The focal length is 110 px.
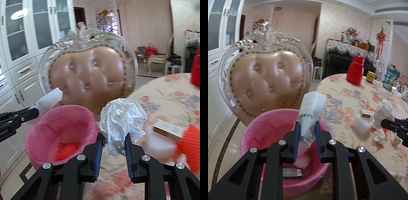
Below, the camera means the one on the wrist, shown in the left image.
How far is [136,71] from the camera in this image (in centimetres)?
55.4

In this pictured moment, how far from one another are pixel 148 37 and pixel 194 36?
207.6cm

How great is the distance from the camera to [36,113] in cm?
19.1

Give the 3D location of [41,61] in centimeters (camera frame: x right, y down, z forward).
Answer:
(-33.1, -21.7, 54.2)

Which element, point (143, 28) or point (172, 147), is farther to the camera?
point (143, 28)

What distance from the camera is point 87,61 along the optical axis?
1.788 ft

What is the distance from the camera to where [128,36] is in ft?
11.637

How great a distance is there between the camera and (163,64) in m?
2.484

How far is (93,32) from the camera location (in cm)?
53.6

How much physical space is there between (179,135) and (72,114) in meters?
0.351

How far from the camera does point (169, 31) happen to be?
8.634ft

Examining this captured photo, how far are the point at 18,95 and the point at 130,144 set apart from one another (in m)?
1.370

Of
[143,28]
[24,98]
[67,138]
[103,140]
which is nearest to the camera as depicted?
[103,140]

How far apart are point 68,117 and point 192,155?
1.355ft

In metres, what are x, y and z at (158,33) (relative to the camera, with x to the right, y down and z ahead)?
(1.849, -2.269, 2.887)

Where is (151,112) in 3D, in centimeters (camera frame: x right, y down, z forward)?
(17.4, 3.9, 35.2)

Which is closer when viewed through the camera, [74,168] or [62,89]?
[74,168]

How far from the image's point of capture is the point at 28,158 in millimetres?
1096

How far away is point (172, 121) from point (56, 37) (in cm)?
164.2

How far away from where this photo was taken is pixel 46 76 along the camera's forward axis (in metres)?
0.576

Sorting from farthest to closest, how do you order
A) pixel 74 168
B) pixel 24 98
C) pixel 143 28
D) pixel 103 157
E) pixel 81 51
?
pixel 143 28 > pixel 24 98 > pixel 81 51 > pixel 103 157 > pixel 74 168

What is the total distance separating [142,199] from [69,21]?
200.6 cm
